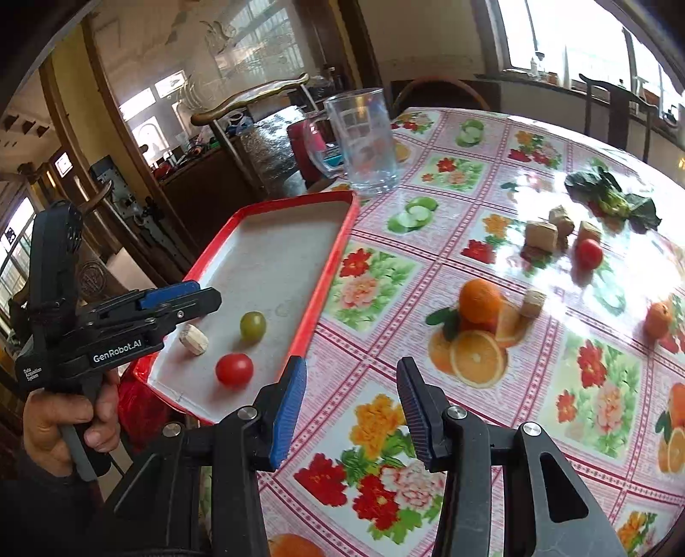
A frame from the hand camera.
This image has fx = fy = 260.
**Question:** Measure how far the small tan block at (533, 303) and the bench at (385, 429) are from each other. Use cm. Return JSON.
**Answer:** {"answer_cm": 14}

**Question:** Measure how far the spot at (192, 375) and the spot at (350, 121) are from each other. Use cm. Return JSON.
**Answer:** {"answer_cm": 35}

**Question:** Measure how far the spot at (288, 214) and the spot at (483, 374) are from each other. Use cm. Return JSON.
**Answer:** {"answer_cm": 32}

**Question:** Measure how far the spot at (408, 441) and the spot at (543, 202) are from each other. Use cm. Return JSON.
**Answer:** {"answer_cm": 33}

**Question:** Depth estimate for the spot at (288, 214), please. Use cm. Return JSON.
**Answer:** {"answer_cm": 36}

**Question:** Work out how far the small tan block at (533, 303) is from the camera's viewpoint. Use cm. Return JSON.
**Answer:** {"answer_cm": 17}

**Question:** does the spot at (537, 198) sit closer to the lens than the bench at (385, 429) does
Return JSON.
**Answer:** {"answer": false}

**Question:** What distance separates the spot at (192, 375) from the camera, in cm? Return JSON.
**Answer:** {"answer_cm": 23}

